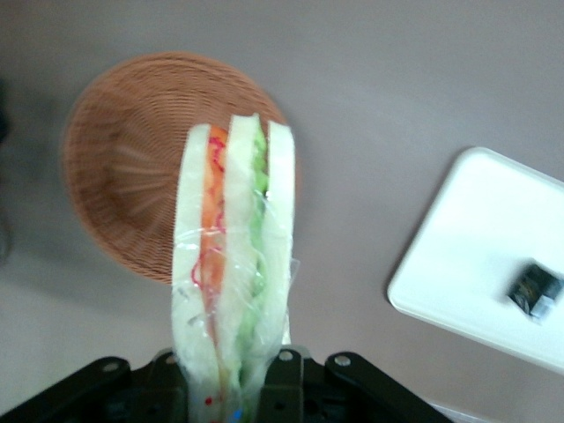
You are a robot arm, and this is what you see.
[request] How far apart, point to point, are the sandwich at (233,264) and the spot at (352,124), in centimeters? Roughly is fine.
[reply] 40 centimeters.
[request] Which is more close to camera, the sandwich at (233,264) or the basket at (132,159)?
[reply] The sandwich.
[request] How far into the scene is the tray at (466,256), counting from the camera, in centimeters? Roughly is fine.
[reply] 52 centimeters.
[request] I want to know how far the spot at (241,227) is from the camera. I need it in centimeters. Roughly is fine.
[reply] 11 centimeters.
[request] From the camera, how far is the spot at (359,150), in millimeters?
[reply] 471 millimeters.
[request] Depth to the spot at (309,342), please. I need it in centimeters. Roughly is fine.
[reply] 56 centimeters.
